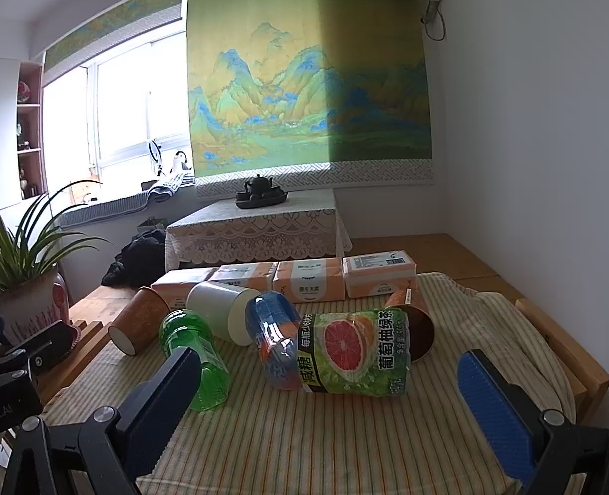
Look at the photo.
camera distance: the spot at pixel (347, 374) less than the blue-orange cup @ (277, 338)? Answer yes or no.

Yes

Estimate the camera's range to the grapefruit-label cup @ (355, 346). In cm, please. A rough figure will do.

Looks like 25 centimeters.

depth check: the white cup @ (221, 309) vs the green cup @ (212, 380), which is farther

The white cup is more distant.

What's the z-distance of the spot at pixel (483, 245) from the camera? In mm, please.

The depth is 1337 millimeters.

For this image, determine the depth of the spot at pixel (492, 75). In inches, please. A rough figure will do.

40 inches or so.

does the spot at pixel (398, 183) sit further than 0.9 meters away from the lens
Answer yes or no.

Yes

